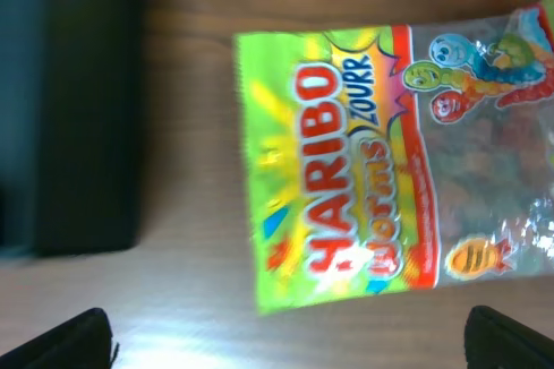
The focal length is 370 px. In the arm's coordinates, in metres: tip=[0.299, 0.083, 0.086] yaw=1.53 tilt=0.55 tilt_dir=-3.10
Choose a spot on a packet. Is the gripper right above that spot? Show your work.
Packet: at (442, 159)
Going straight down, the gripper lands at: (291, 292)
Offset right in the picture ≈ 0.072 m
Offset up in the picture ≈ 0.066 m
Picture right, in the arm's axes = (cos(yaw), sin(yaw)) = (cos(1.53), sin(1.53)) = (0.041, 0.999)
Picture up, in the arm's axes = (-sin(yaw), cos(yaw)) = (-0.999, 0.041)
Move = offset right · picture right + offset up · picture up = 0.072 · (0.041, 0.999) + 0.066 · (-0.999, 0.041) = (-0.063, 0.075) m
Target = tip + move = (0.299, 0.083) + (-0.063, 0.075) = (0.236, 0.158) m
Distance to move = √((-0.063)² + 0.075²) = 0.098 m
Lined up (within 0.02 m)? 0.098 ≥ 0.02, so no
